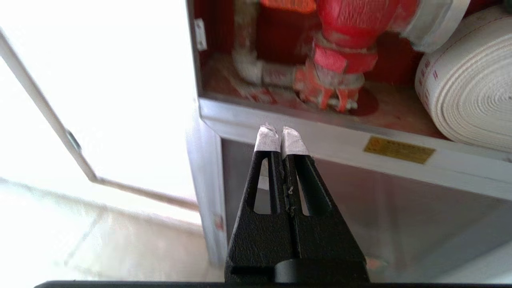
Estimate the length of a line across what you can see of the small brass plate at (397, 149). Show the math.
Real size ≈ 9.1 cm
Edge pixels: (367, 143), (430, 156)
Size in the image = √((430 - 367)² + (156 - 143)²) = 64 px
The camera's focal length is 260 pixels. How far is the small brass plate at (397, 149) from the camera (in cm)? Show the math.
Distance = focal length · real size / size in the image = 260 · 9.1 / 64 = 37.0 cm
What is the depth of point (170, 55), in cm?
36.5
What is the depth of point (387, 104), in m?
0.431
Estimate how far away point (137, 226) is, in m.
1.247
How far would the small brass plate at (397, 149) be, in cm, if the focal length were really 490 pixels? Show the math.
Distance = focal length · real size / size in the image = 490 · 9.1 / 64 = 69.7 cm
